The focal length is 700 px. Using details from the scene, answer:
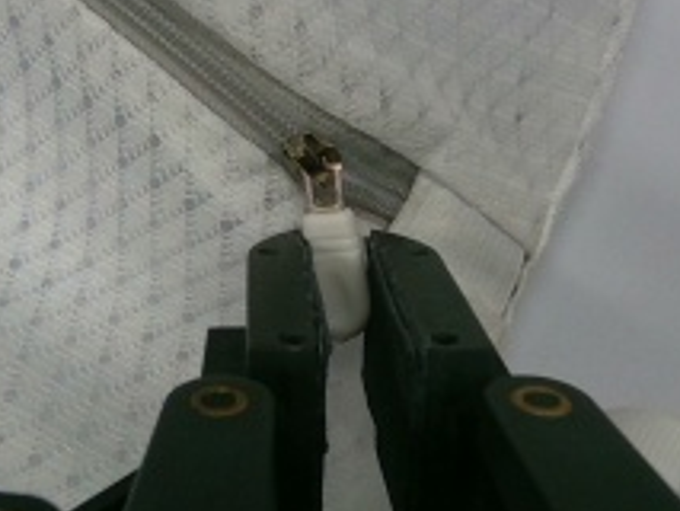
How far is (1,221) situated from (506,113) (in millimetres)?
96

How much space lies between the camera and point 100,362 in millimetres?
119

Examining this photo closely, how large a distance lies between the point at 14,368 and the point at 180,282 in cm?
3.3

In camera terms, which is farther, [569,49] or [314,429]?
[569,49]

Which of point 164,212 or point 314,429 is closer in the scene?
point 314,429

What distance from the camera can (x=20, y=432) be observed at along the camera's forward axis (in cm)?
11.5

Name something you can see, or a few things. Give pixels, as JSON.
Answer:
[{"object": "metal slider", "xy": [314, 161]}]

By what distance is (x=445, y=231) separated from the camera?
0.130m

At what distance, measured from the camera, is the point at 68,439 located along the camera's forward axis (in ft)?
0.381

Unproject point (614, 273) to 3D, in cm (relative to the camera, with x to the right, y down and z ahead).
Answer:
(5.1, 0.3, 13.4)

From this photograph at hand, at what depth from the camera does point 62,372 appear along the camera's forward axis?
0.387 ft

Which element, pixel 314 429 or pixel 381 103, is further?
pixel 381 103

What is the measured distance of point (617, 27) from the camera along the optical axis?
0.143 meters

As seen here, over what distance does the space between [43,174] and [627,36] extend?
11.6 cm

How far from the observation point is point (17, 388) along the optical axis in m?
0.116

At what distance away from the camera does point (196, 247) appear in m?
0.123

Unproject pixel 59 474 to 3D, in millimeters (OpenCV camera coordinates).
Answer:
(-48, 37, 114)

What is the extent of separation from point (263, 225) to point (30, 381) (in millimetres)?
50
